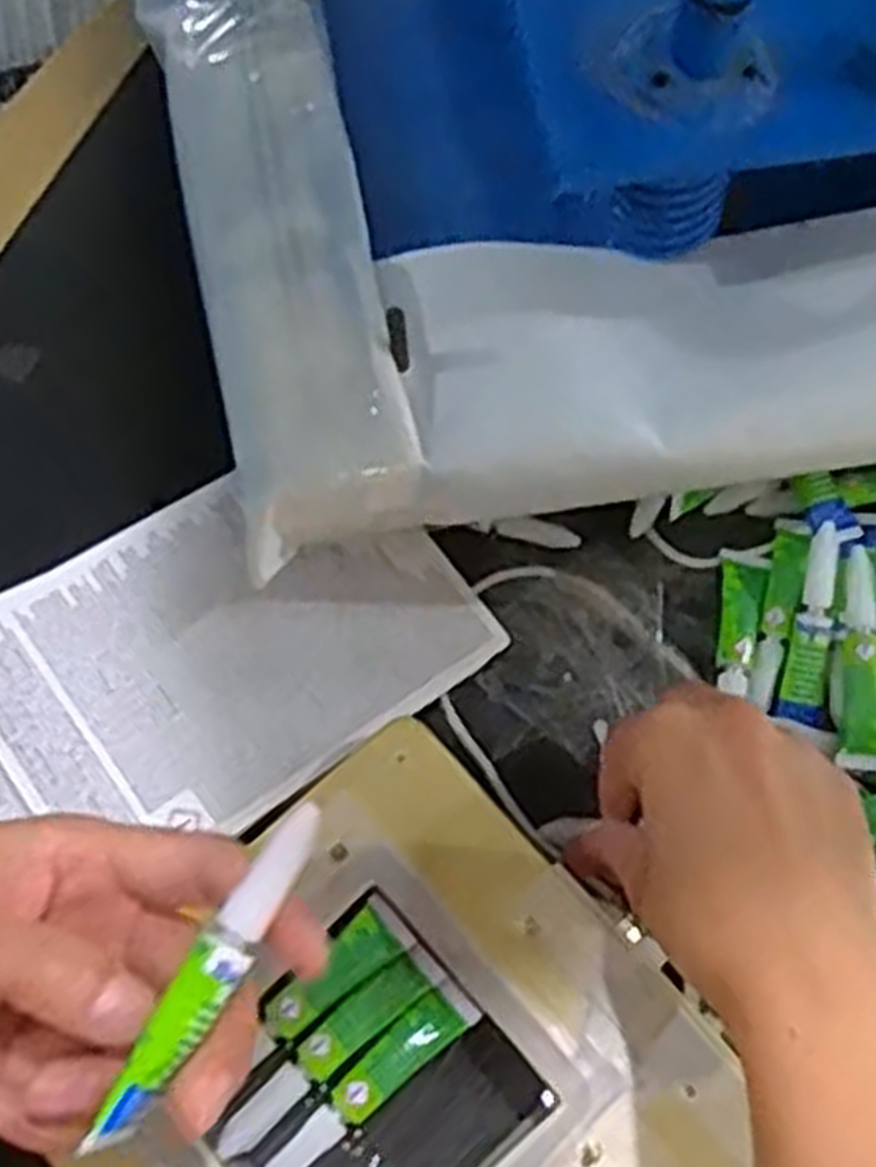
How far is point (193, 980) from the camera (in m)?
0.257
